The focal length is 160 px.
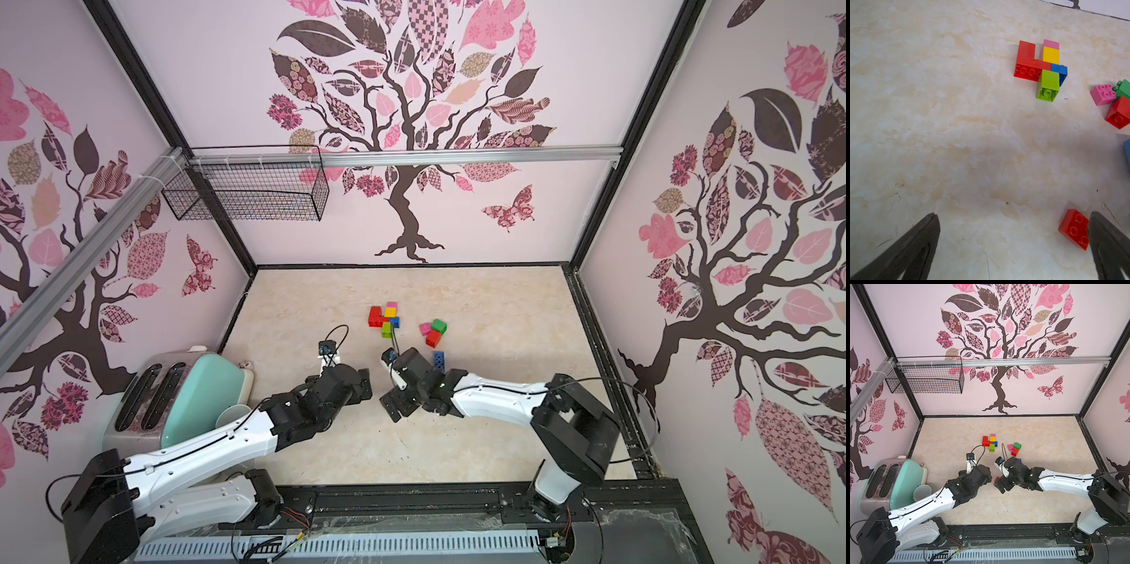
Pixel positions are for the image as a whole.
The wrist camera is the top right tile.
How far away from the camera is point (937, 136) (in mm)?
249

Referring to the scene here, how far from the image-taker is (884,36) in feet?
1.042

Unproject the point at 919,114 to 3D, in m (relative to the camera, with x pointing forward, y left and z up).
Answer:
(0.261, 0.108, 0.039)

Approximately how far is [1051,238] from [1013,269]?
5.9 centimetres

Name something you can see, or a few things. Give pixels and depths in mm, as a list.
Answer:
- bricks (1049, 83): 253 mm
- tabletop (930, 121): 257 mm

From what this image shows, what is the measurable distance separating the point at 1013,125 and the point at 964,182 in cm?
11.2

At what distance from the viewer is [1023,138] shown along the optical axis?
25.0cm

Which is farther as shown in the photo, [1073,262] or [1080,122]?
[1080,122]

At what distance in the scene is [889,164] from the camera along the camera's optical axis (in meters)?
0.233

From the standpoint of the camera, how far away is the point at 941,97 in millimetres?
273

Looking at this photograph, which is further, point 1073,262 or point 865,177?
point 865,177

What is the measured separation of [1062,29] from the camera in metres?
0.355

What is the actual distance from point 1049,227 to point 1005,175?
8.7 centimetres

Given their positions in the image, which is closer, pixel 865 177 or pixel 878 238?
pixel 878 238

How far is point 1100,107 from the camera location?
27.6 cm

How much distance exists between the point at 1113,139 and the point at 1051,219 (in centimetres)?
17.6

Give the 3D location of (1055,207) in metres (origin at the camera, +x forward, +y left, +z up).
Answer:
(0.214, -0.094, -0.089)

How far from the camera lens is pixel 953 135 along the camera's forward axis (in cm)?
25.0
